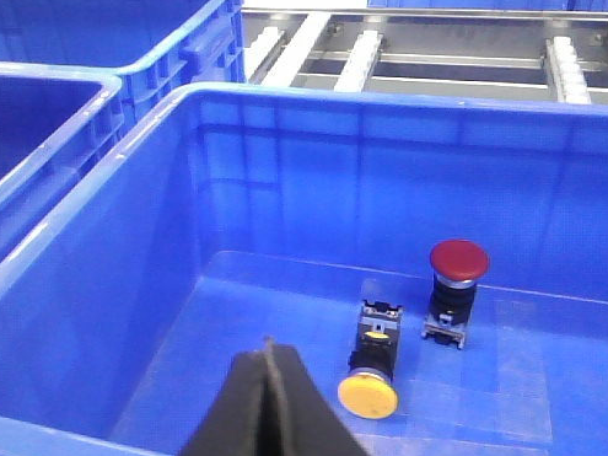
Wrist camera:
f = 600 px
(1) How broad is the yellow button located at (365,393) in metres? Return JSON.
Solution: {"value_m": 0.036}
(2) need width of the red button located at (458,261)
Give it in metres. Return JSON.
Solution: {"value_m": 0.038}
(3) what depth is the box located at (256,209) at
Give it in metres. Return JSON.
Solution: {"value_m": 0.513}
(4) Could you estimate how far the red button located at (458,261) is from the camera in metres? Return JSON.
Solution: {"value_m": 0.411}
